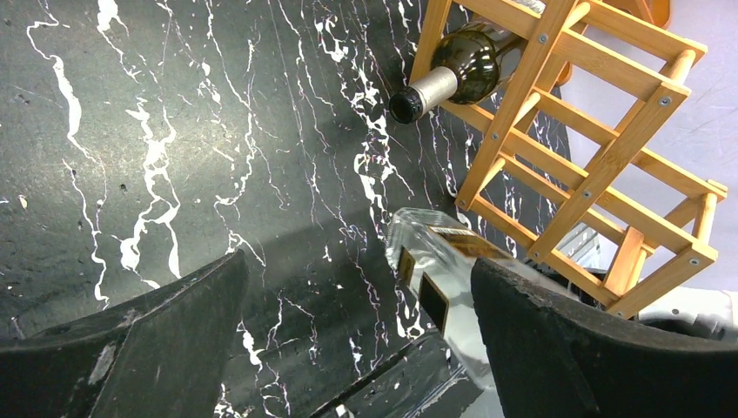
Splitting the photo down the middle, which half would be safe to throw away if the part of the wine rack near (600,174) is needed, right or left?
left
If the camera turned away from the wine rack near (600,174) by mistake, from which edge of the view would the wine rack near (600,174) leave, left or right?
right
